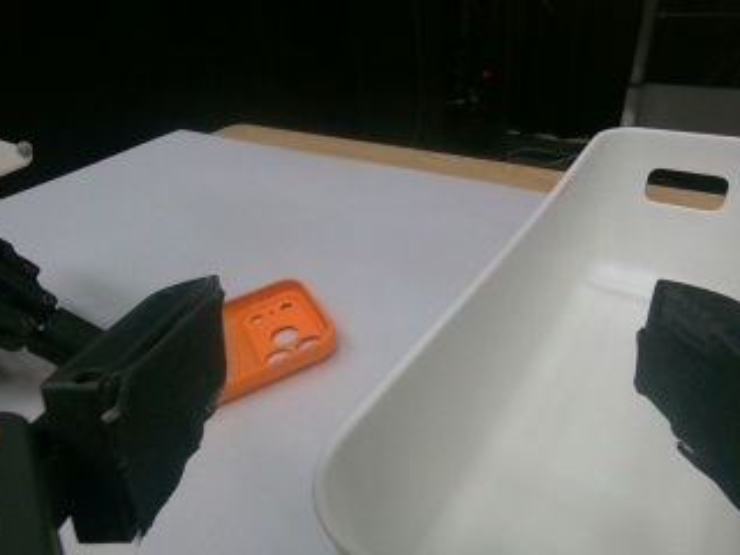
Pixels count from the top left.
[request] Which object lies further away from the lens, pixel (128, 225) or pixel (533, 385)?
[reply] pixel (128, 225)
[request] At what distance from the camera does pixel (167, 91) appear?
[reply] 136.1 cm
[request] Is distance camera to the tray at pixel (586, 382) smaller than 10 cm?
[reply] no
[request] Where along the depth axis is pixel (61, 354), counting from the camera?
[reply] 27.4 cm
